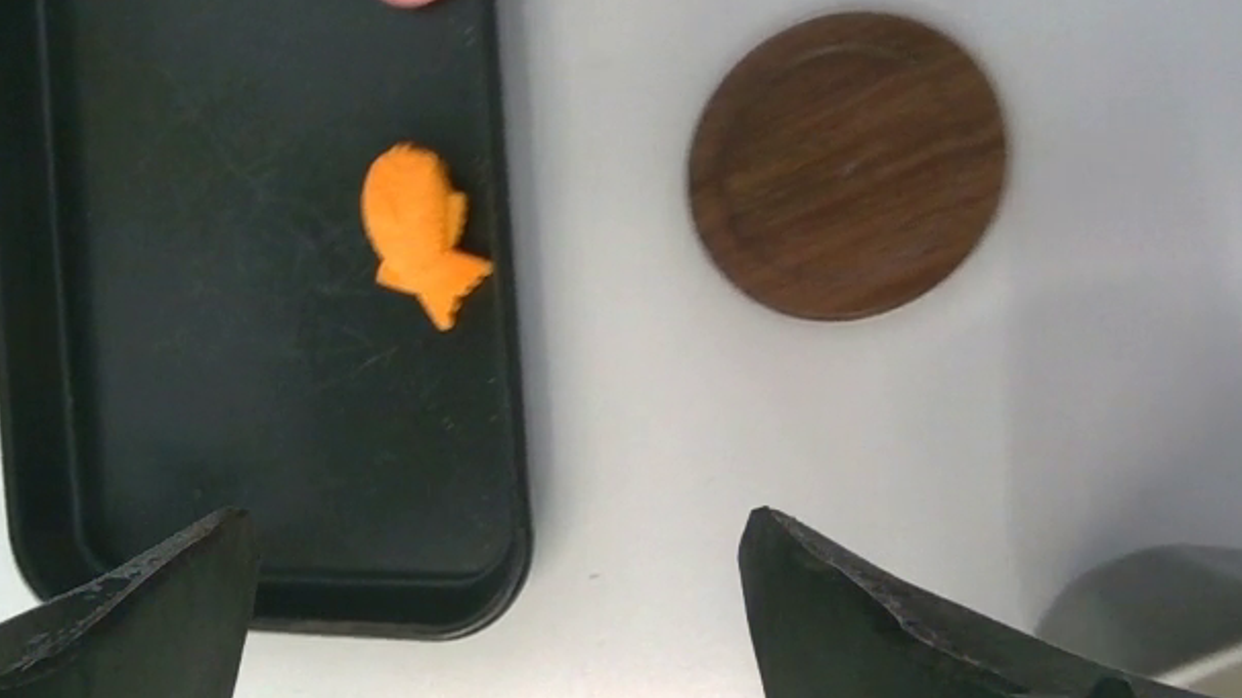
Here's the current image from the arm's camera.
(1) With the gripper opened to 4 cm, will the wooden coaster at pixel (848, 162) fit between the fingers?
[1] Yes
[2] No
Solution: 2
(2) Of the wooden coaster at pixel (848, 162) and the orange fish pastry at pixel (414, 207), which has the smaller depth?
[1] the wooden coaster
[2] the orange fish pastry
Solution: 1
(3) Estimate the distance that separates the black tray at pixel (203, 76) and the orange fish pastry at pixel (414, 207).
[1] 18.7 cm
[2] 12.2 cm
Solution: 2
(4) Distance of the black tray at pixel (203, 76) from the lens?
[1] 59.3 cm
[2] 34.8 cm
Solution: 2
